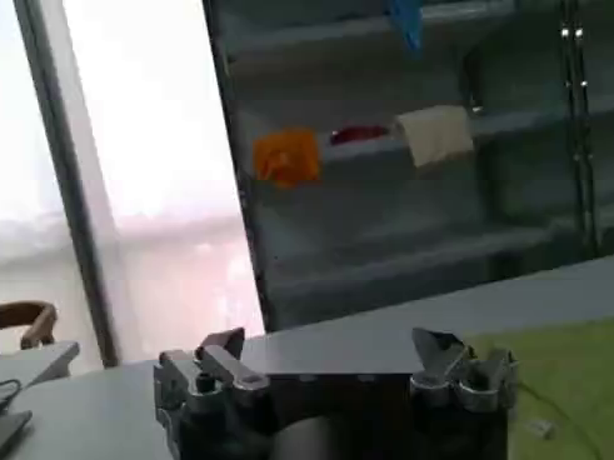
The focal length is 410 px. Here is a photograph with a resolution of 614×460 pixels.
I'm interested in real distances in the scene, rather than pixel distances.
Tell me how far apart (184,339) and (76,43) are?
126.0 centimetres

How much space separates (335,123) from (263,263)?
1.945 feet

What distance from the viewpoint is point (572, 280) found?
2.054ft

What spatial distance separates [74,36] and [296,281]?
51.88 inches

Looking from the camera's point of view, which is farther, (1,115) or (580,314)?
(1,115)

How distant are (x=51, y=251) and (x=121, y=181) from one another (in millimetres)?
412

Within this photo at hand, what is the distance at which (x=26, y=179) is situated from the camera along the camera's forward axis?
163.9 centimetres

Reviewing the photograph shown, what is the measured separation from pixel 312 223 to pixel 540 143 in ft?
2.98

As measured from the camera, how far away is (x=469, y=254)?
1231mm

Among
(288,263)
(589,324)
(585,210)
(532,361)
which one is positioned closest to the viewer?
(532,361)

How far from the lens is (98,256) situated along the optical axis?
1.69 m

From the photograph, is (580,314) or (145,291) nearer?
(580,314)

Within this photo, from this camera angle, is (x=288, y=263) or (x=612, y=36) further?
(x=612, y=36)

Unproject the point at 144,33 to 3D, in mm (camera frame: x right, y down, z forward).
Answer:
(-640, -774, 1616)

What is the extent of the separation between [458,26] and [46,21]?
4.993ft

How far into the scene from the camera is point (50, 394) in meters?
0.55

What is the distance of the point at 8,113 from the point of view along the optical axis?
160.7cm

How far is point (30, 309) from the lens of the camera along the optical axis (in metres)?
1.50

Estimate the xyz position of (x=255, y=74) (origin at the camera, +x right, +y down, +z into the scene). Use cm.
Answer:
(-17.7, -53.5, 142.2)

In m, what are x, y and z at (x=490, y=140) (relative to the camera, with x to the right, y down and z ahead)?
(0.685, -0.333, 1.543)

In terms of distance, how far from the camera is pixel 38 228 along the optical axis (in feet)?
5.45

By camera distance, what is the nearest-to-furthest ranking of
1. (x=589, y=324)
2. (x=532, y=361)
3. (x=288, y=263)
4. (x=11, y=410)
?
(x=532, y=361) → (x=589, y=324) → (x=11, y=410) → (x=288, y=263)

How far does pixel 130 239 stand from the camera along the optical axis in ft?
5.55
